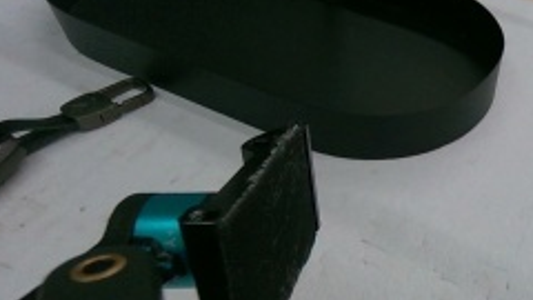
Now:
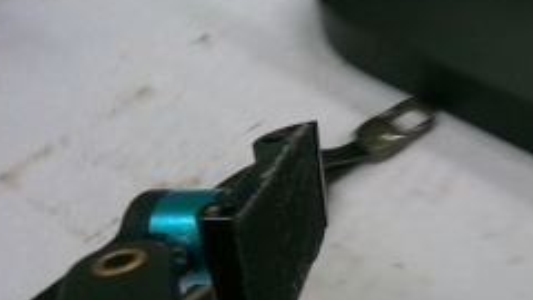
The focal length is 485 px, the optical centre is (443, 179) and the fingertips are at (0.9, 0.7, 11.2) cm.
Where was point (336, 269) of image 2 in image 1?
[20, 216]
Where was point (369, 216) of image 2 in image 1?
[65, 172]
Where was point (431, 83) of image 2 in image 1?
[153, 66]
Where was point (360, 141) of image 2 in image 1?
[70, 112]
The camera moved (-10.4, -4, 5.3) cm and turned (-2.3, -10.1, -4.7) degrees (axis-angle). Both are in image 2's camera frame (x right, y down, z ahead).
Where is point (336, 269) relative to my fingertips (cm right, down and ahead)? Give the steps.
Same point in image 1: (20, 216)
Lens distortion: small
Without the rotation = (20, 216) rotated by (2.3, 10.1, 4.7) degrees = (151, 166)
Parallax in x = 151 - 336 = -185 px
Pixels from centre = 151 - 443 = -292 px
Depth = (focal length * move right - pixels from centre * move ahead) / parallax = (485 * (-10.4) - (-292) * 5.3) / (-185) = (-5044 - (-1547.6)) / (-185) = -3496.4 / (-185) = 18.9 cm
Right of the camera = (x - centre x) * depth / focal length = (336 - 443) * 18.9 / 485 = -4.2 cm
Down from the camera = (y - centre y) * depth / focal length = (269 - 179) * 18.9 / 485 = 3.5 cm
From the fingertips = (right, down, depth) - fingertips = (-4.2, 3.5, 18.9) - (0.9, 0.7, 11.2) = (-5.1, 2.8, 7.7) cm
Between the fingers? no
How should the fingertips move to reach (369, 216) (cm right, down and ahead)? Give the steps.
Same point in image 1: (65, 172)
Lens distortion: small
Without the rotation = (65, 172) rotated by (2.3, 10.1, 4.7) degrees = (188, 130)
Parallax in x = 188 - 369 = -181 px
Pixels from centre = 188 - 443 = -255 px
Depth = (focal length * move right - pixels from centre * move ahead) / parallax = (485 * (-10.4) - (-255) * 5.3) / (-181) = (-5044 - (-1351.5)) / (-181) = -3692.5 / (-181) = 20.4 cm
Right of the camera = (x - centre x) * depth / focal length = (369 - 443) * 20.4 / 485 = -3.1 cm
Down from the camera = (y - centre y) * depth / focal length = (216 - 179) * 20.4 / 485 = 1.6 cm
From the fingertips = (right, down, depth) - fingertips = (-3.1, 1.6, 20.4) - (0.9, 0.7, 11.2) = (-4.0, 0.9, 9.2) cm
Between the fingers? no
